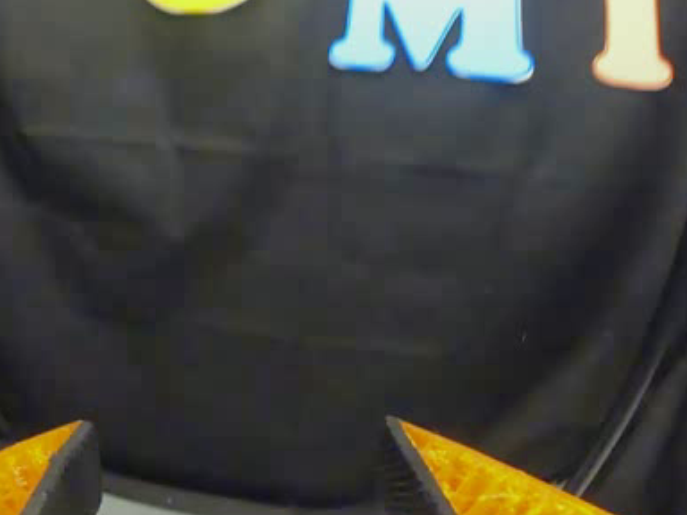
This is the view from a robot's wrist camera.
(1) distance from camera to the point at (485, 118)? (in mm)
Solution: approx. 922 millimetres
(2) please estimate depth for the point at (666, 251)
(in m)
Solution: approx. 0.971 metres
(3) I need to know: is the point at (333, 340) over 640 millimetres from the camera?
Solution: yes
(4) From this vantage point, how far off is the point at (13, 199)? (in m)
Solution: approx. 0.962 metres
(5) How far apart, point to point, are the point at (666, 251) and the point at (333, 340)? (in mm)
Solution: approx. 657 millimetres
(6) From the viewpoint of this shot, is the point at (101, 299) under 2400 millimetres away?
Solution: yes
